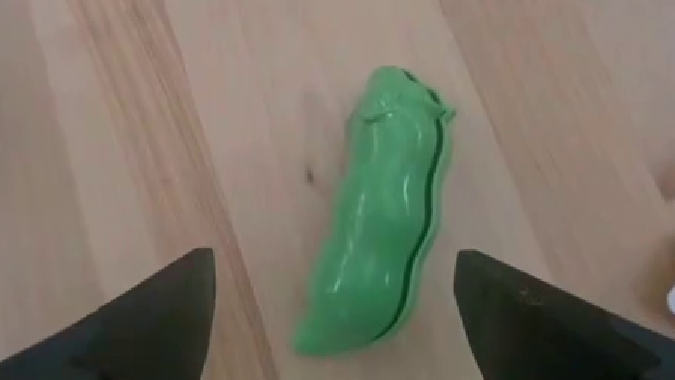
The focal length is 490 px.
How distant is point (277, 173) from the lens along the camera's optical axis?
0.163 m

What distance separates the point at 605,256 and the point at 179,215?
0.140 m

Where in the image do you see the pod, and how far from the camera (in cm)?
(378, 227), 13.5 cm

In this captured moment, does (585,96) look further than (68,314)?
Yes

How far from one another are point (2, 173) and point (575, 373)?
6.76 inches

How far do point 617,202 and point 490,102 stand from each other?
0.053 meters

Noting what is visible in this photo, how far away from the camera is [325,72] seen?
170 mm

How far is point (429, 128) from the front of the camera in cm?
14.5

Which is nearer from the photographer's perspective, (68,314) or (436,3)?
(68,314)

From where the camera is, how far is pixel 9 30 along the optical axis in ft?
0.539

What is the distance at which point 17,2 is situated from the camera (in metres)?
0.166

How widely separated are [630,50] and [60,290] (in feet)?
0.695

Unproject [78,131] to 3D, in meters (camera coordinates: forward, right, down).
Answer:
(0.160, -0.088, -0.020)

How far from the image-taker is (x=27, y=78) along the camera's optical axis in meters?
0.162

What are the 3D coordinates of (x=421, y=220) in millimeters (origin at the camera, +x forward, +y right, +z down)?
(138, 23, 8)

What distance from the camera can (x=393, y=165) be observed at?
139 millimetres

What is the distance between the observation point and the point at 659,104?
17.7 centimetres

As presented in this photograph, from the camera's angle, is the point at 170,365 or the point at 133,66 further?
the point at 133,66
